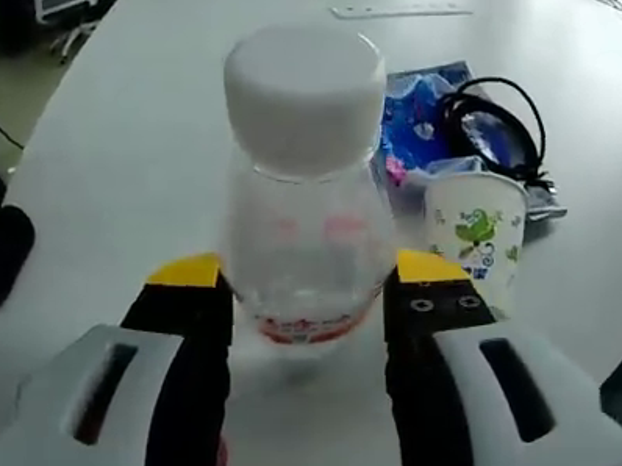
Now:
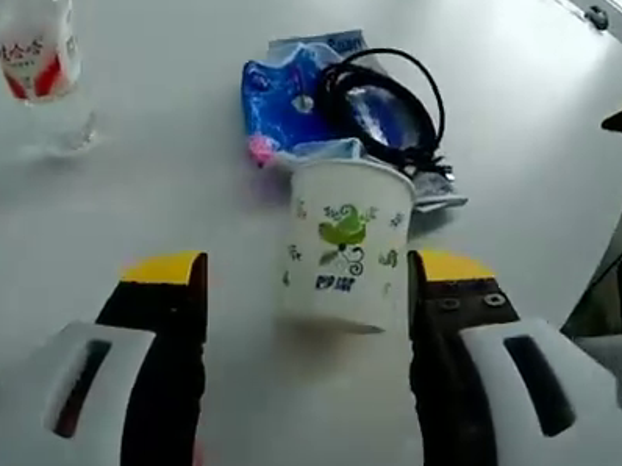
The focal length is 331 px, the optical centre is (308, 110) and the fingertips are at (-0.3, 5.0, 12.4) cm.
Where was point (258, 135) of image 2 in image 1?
[392, 157]
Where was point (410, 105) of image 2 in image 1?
[514, 128]
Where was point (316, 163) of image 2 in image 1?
[446, 177]
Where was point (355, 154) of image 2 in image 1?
[477, 168]
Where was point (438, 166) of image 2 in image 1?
[542, 181]
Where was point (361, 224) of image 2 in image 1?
[490, 224]
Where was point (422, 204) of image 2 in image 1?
[531, 213]
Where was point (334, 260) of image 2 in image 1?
[470, 254]
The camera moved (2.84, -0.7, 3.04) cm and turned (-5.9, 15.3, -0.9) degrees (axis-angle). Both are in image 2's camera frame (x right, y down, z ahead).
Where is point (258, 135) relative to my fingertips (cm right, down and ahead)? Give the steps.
Same point in image 1: (392, 157)
Lens distortion: small
With the camera's turn undone = (392, 157) rotated by (5.9, -15.3, 0.9) degrees = (301, 122)
Disparity in x = 301 - 258 = 43 px
Pixels from centre = 301 - 308 = -7 px
Depth = (focal length · move right - pixels from centre · move ahead) / disparity = (331 · 2.84 - (-7) · 3.04) / 43 = (940.04 - (-21.28)) / 43 = 961.32 / 43 = 22.4 cm
Right of the camera = (x - centre x) · depth / focal length = (258 - 308) · 22.4 / 331 = -3.4 cm
Down from the camera = (y - centre y) · depth / focal length = (135 - 110) · 22.4 / 331 = 1.7 cm
From the fingertips = (right, down, depth) - fingertips = (-3.4, 1.7, 22.4) - (-0.3, 5.0, 12.4) = (-3.1, -3.3, 10.0) cm
Between the fingers? no
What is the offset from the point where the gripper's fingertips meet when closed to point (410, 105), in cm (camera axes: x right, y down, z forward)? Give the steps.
Same point in image 1: (514, 128)
Lens distortion: too large to triangulate
Estimated depth ≈ 27.8 cm
Right of the camera ≈ 8.8 cm
Down from the camera ≈ -0.4 cm
From the fingertips = (right, down, depth) - fingertips = (8.8, -0.4, 27.8) - (-0.3, 5.0, 12.4) = (9.1, -5.4, 15.4) cm
Between the fingers? no
